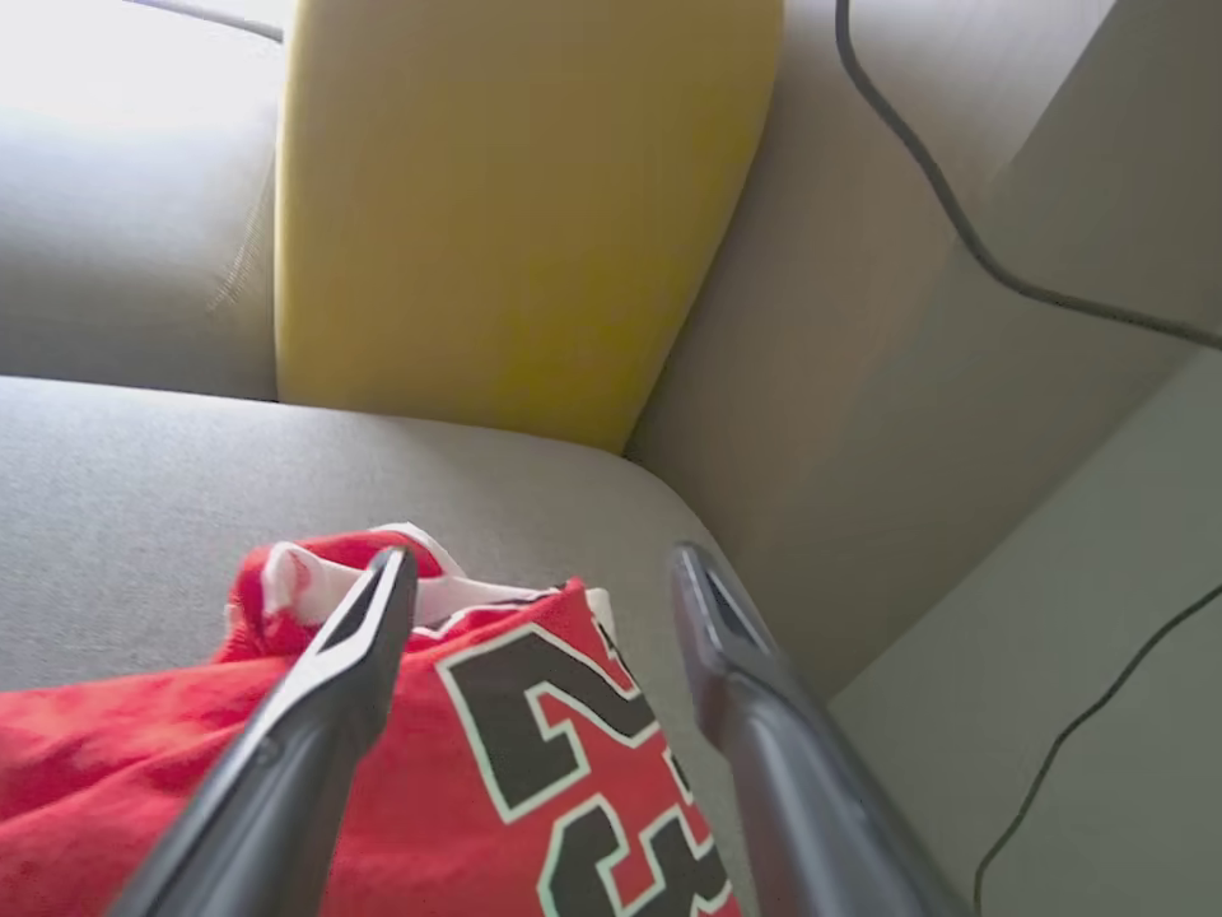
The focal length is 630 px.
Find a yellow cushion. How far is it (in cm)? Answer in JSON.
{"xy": [521, 135], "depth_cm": 37.0}
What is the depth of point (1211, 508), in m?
0.30
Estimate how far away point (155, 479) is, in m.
0.32
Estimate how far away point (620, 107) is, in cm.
36.4
